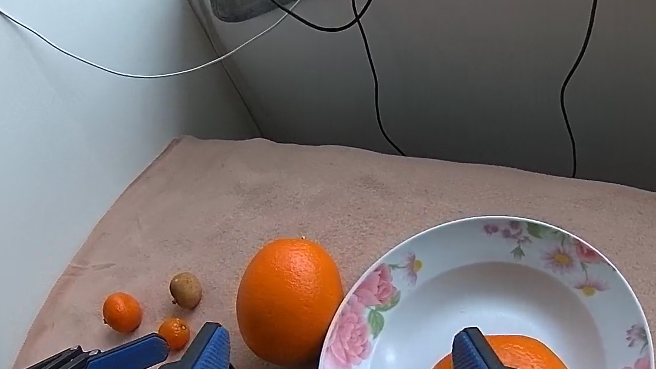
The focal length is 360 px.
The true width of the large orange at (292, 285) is six centimetres.
